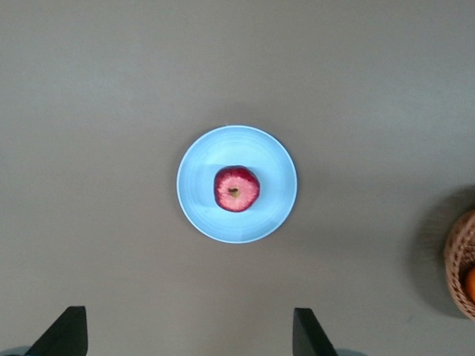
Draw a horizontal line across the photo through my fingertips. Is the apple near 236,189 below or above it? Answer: above
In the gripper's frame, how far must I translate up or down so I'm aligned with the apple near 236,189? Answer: 4 cm up
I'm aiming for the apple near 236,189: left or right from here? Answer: right
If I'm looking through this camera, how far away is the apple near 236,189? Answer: 53 cm
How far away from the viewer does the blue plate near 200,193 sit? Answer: 61 cm
